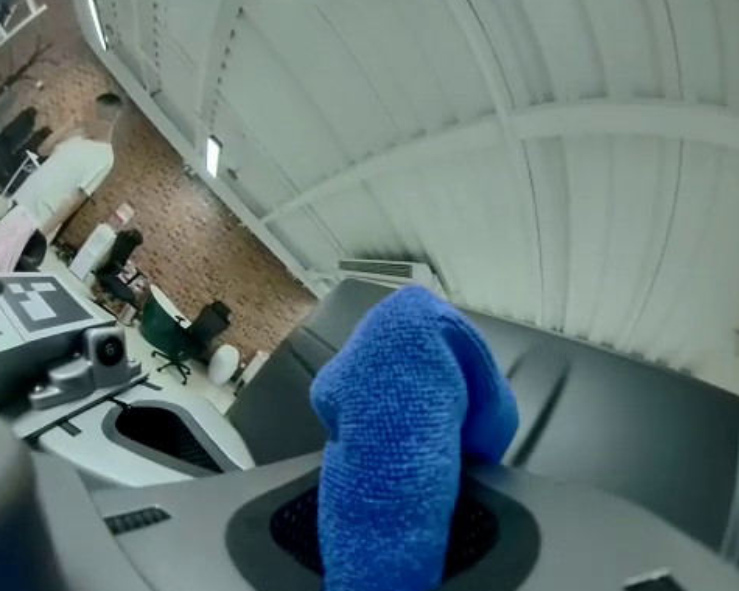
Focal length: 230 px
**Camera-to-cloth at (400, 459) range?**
Approximately 5.1 cm

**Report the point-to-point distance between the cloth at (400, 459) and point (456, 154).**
Approximately 155.2 cm

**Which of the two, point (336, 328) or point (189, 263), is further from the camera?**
Point (189, 263)

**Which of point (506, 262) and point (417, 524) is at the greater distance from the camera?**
Point (506, 262)

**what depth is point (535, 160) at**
Approximately 94.2 cm

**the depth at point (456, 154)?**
Approximately 123.8 cm

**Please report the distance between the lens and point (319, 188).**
Approximately 232.6 cm

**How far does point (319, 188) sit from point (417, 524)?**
Approximately 260.6 cm

